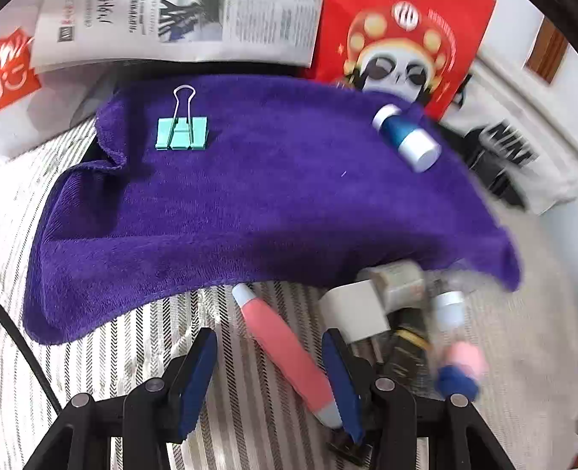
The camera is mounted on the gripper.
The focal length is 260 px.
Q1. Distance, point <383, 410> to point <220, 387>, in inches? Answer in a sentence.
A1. The straight-line distance between point <383, 410> and point <220, 387> is 3.2 in.

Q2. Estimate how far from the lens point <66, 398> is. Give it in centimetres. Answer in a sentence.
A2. Point <66, 398> sits 8.1 cm from the camera.

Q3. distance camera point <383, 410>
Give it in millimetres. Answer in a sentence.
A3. Relative to the camera, point <383, 410> sits at a depth of 61 mm.

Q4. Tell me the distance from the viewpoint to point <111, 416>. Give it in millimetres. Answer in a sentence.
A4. In this image, the depth of point <111, 416> is roughly 52 mm.

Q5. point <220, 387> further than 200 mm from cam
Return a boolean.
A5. false

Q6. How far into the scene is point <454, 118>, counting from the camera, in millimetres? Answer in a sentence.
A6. The z-distance from the camera to point <454, 118> is 321 mm.

